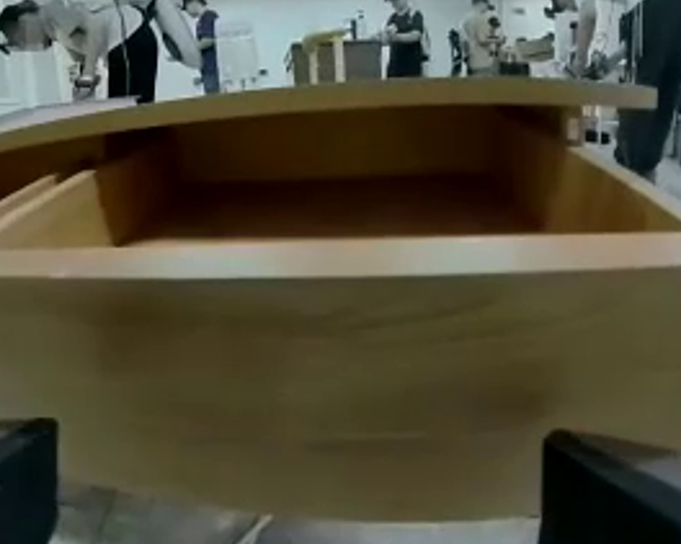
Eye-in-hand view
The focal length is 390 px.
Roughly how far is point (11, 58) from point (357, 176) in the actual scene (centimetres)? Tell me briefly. About 432.0 centimetres, straight-line.
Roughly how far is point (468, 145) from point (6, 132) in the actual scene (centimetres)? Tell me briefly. About 40.3 centimetres, straight-line.
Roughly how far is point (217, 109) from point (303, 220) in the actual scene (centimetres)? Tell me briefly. About 11.2 centimetres, straight-line.
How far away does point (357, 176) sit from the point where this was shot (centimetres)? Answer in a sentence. Its depth is about 37.3 centimetres.
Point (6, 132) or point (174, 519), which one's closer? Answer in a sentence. The nearer one is point (6, 132).
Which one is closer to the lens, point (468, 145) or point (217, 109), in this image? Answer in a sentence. Point (217, 109) is in front.
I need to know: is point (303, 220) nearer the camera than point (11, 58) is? Yes
